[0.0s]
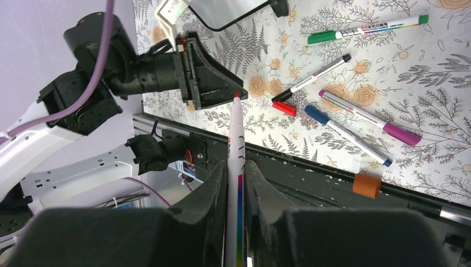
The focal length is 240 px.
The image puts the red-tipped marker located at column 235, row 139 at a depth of 0.14 metres.
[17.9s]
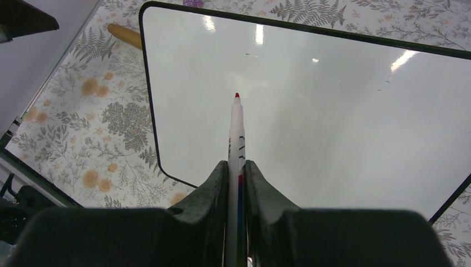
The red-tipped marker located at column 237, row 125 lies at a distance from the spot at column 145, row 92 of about 0.45 metres.
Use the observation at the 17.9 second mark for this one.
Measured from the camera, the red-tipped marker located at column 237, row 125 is 0.15 metres away.
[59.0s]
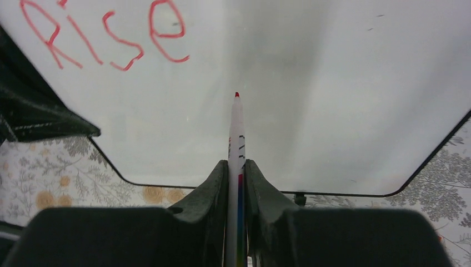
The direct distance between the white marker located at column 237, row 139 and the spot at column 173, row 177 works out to 0.25 metres.
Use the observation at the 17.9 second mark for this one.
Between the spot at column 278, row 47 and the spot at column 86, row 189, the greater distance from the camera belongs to the spot at column 86, row 189.
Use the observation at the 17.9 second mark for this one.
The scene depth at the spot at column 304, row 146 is 0.31 metres.
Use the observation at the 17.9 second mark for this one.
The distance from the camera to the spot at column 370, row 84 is 0.24 metres.
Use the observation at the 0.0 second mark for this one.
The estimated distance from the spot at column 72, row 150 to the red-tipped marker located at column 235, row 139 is 0.78 metres.
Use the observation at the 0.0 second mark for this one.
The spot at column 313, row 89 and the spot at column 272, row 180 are 0.19 metres apart.
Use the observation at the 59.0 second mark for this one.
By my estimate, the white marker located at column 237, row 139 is 0.14 metres from the camera.
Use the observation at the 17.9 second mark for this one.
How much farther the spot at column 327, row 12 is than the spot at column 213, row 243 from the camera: 0.43 metres.
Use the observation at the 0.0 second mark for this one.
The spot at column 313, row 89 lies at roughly 0.37 metres from the camera.
